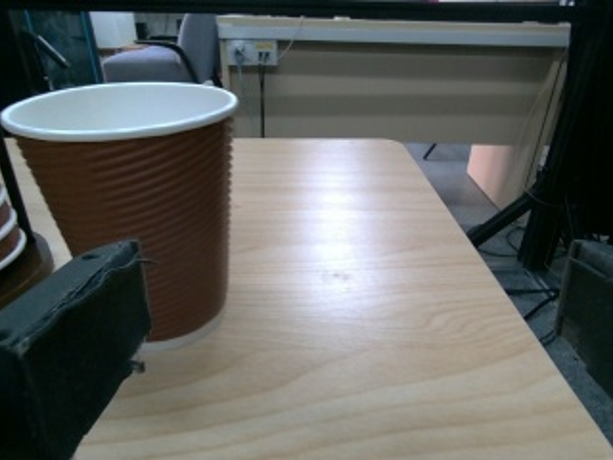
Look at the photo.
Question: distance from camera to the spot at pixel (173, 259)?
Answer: Somewhere near 6.9 inches.

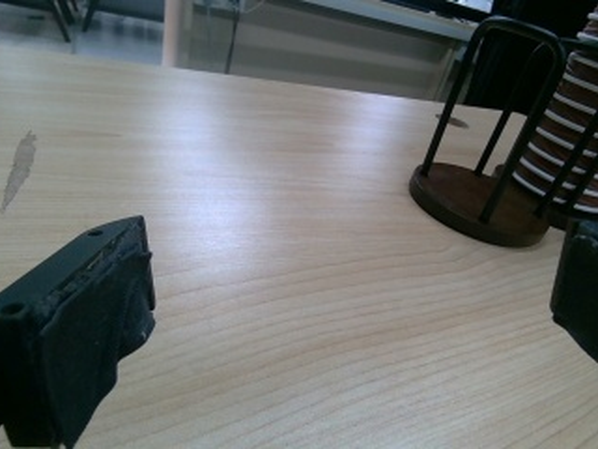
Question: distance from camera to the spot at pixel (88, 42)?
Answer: Somewhere near 110.4 inches.

